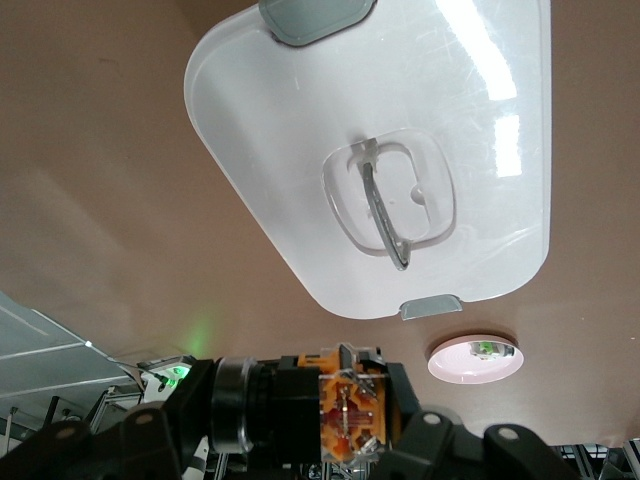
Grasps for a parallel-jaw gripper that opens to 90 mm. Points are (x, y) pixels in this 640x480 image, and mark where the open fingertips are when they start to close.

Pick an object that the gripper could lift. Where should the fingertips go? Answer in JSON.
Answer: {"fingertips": [[367, 217], [401, 209]]}

